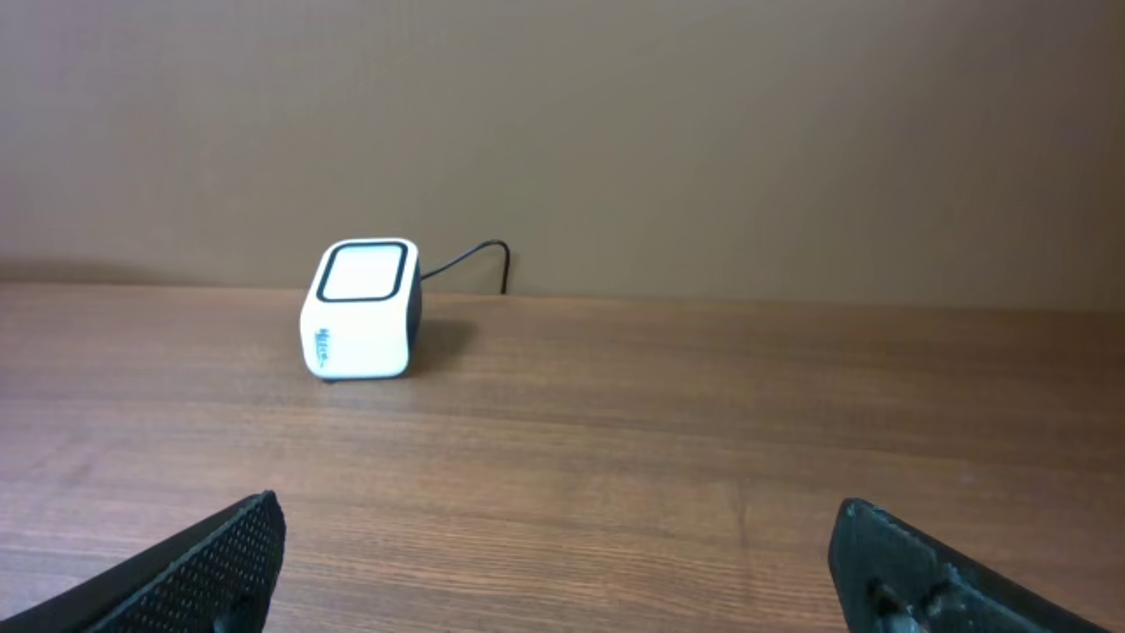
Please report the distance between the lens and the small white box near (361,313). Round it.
0.47 m

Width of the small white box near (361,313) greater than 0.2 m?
no

